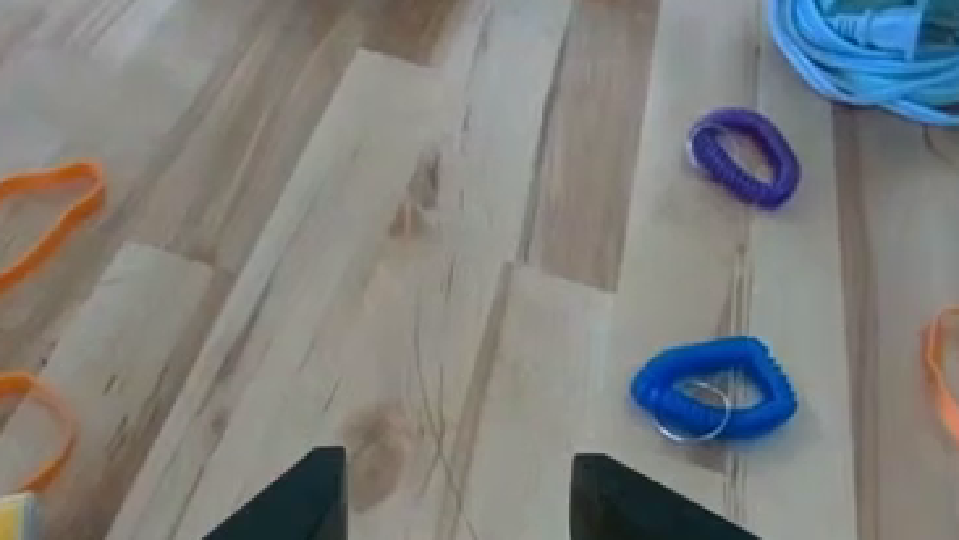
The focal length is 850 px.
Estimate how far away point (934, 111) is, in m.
0.400
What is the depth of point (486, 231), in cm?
32.9
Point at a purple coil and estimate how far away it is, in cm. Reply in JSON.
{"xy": [761, 192], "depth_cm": 35.3}
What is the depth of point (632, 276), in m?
0.324
